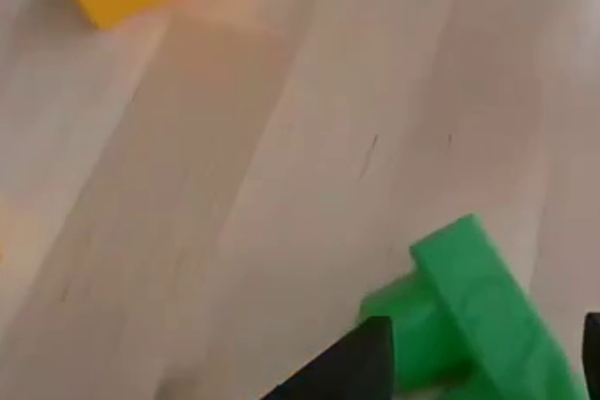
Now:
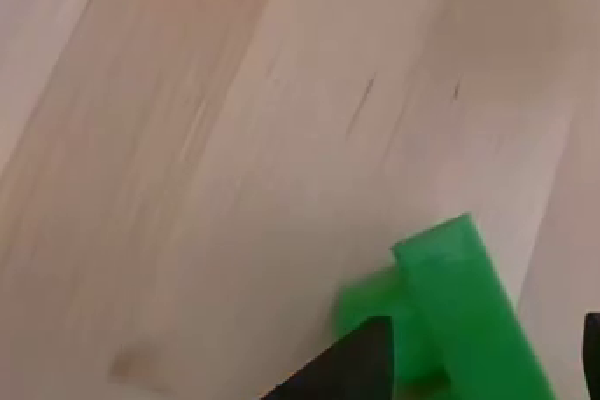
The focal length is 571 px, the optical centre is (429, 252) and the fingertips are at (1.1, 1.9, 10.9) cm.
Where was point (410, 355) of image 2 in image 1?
[436, 346]
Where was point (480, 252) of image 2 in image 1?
[490, 248]
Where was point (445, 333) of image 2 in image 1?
[468, 323]
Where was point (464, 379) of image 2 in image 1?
[490, 365]
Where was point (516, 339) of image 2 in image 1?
[534, 325]
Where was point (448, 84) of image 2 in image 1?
[442, 134]
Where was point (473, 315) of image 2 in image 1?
[491, 305]
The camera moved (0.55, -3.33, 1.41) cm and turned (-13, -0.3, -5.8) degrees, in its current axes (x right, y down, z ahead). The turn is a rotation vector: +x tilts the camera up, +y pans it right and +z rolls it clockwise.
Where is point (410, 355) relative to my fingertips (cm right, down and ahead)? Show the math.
Same point in image 1: (436, 346)
Lens distortion: small
With the camera's turn undone = (436, 346) rotated by (13, 0.3, 5.8) degrees = (436, 216)
Shift in y = 216 − 355 = -139 px
Pixels from centre = 216 − 252 = -36 px
Depth = (focal length × move down − pixels from centre × move ahead) / shift = (571 × (-3.33) − (-36) × 1.41) / (-139) = (-1901.43 − (-50.76)) / (-139) = -1850.67 / (-139) = 13.3 cm
Right of the camera = (x − centre x) × depth / focal length = (410 − 429) × 13.3 / 571 = -0.4 cm
Down from the camera = (y − centre y) × depth / focal length = (355 − 252) × 13.3 / 571 = 2.4 cm
Offset = (right, down, depth) − fingertips = (-0.4, 2.4, 13.3) − (1.1, 1.9, 10.9) = (-1.5, 0.5, 2.4) cm
If I closed now, would that point be between the fingertips? no
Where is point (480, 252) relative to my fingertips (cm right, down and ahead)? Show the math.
Same point in image 1: (490, 248)
Lens distortion: small
With the camera's turn undone = (490, 248) rotated by (13, 0.3, 5.8) degrees = (501, 123)
Shift in y = 123 − 252 = -129 px
Pixels from centre = 123 − 252 = -129 px
Depth = (focal length × move down − pixels from centre × move ahead) / shift = (571 × (-3.33) − (-129) × 1.41) / (-129) = (-1901.43 − (-181.89)) / (-129) = -1719.54 / (-129) = 13.3 cm
Right of the camera = (x − centre x) × depth / focal length = (480 − 429) × 13.3 / 571 = 1.2 cm
Down from the camera = (y − centre y) × depth / focal length = (252 − 252) × 13.3 / 571 = 0.0 cm
Offset = (right, down, depth) − fingertips = (1.2, 0.0, 13.3) − (1.1, 1.9, 10.9) = (0.1, -1.9, 2.4) cm
If I closed now, would that point be between the fingertips? no
